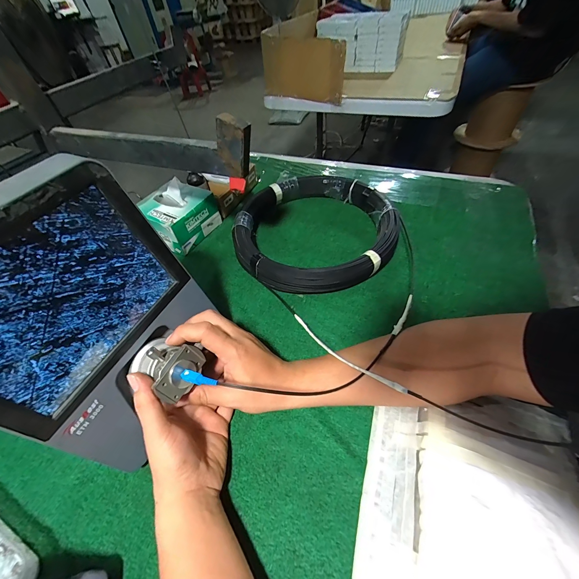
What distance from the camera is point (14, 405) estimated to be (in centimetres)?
21.0

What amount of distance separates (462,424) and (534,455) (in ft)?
0.207

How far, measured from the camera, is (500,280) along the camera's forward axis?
0.425m

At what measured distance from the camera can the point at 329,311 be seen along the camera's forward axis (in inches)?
16.72

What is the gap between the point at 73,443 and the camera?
0.796 feet

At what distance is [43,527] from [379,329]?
447mm

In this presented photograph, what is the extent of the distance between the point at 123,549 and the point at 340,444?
24.0 centimetres

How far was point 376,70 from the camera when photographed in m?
1.071

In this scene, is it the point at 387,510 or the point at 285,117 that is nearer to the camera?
the point at 387,510

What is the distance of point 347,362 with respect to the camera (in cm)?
30.2

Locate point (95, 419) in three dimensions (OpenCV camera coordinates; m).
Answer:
(-0.183, 0.123, 0.256)

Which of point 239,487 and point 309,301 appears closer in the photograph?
point 239,487

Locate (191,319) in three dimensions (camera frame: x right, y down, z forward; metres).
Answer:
(-0.115, 0.035, 0.319)

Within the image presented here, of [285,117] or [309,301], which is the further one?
[285,117]

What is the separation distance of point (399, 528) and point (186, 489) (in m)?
0.197

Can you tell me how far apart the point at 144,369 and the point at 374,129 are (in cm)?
240.9

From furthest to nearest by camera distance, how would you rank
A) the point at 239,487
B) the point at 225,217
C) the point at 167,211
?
the point at 225,217, the point at 167,211, the point at 239,487

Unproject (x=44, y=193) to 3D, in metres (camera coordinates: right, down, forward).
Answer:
(-0.186, -0.073, 0.207)

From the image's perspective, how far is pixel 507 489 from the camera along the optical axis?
0.789 ft

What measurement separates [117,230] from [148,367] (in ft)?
0.449

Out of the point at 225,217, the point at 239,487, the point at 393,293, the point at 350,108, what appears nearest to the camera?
the point at 239,487

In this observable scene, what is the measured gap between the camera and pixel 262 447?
0.316 metres

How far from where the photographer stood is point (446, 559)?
219mm
